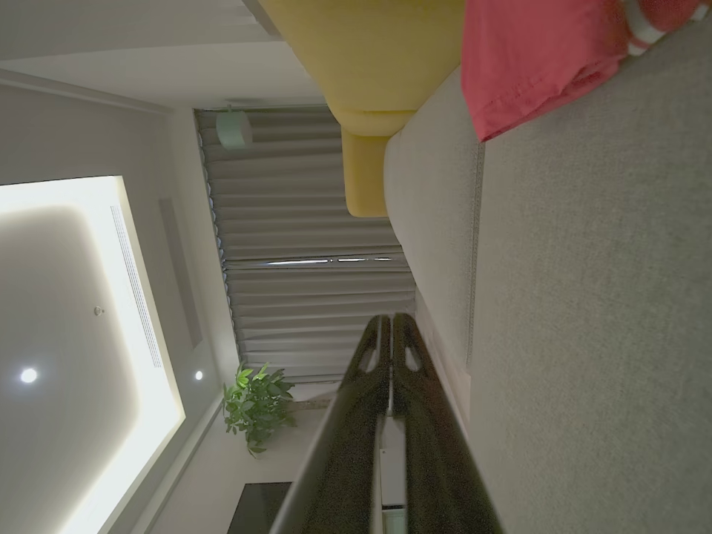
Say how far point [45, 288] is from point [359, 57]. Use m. Roughly 2.61 m.
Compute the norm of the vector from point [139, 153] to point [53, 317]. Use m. Roughly 1.45 m.
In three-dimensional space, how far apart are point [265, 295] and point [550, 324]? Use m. Roughly 3.99 m.
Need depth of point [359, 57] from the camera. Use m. Roughly 0.71 m.
